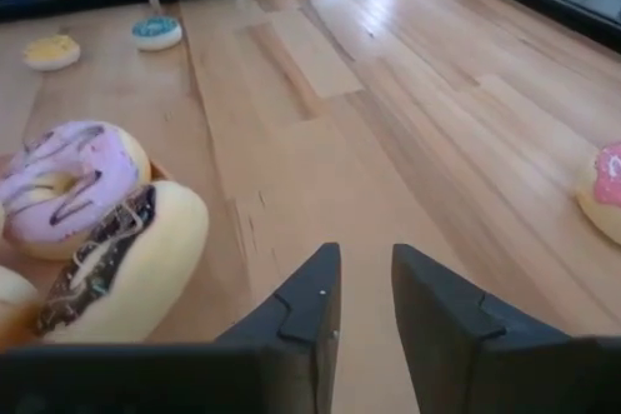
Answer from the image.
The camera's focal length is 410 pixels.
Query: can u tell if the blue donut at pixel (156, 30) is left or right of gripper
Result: For the blue donut at pixel (156, 30), it's left.
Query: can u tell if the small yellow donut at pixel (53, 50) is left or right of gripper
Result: For the small yellow donut at pixel (53, 50), it's left.
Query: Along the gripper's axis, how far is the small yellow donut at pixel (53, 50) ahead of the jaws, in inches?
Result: The small yellow donut at pixel (53, 50): 12.3 inches.
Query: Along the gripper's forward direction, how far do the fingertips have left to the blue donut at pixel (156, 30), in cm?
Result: I'd say 34.9 centimeters.
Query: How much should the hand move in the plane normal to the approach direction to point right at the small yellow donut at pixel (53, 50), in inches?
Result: Aligning the claw with the small yellow donut at pixel (53, 50) in the gripper's frame takes 11.0 inches left and 1.8 inches up.
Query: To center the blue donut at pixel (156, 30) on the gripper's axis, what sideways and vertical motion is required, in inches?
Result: Aligning the claw with the blue donut at pixel (156, 30) in gripper coordinates takes 7.5 inches left and 2.5 inches up.
